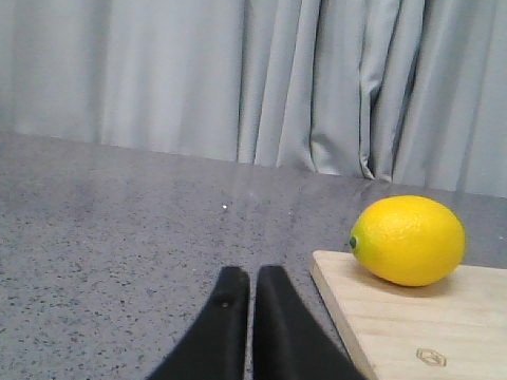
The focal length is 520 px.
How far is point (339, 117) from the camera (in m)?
0.747
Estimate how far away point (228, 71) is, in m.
0.732
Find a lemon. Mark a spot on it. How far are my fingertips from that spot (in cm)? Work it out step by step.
Where the fingertips would meet: pixel (252, 303), depth ≈ 11.6 cm
Lemon: pixel (407, 239), depth ≈ 36.4 cm
Forward = object depth - fingertip depth = 36.4 - 11.6 = 24.8 cm
Right of the fingertips ≈ 10.7 cm
Down from the fingertips ≈ 2.6 cm
Distance = sqrt(forward^2 + right^2 + down^2) = sqrt(24.8^2 + 10.7^2 + 2.6^2) = 27.1 cm
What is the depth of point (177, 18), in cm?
71.8
